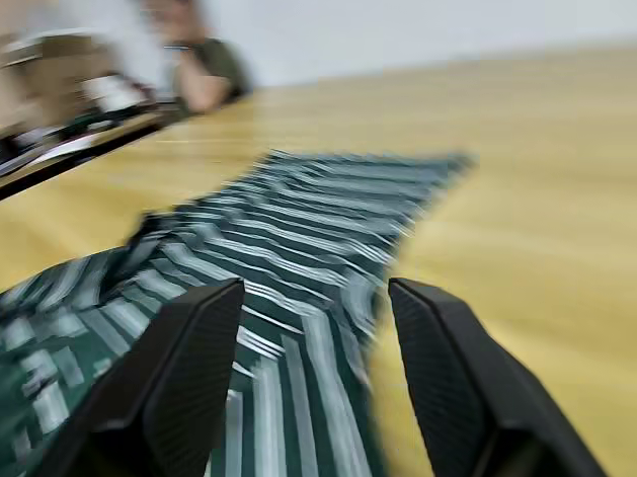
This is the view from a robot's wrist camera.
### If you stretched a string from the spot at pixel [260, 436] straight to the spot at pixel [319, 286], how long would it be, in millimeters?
102 mm

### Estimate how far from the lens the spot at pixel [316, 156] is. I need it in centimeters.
43.9 cm

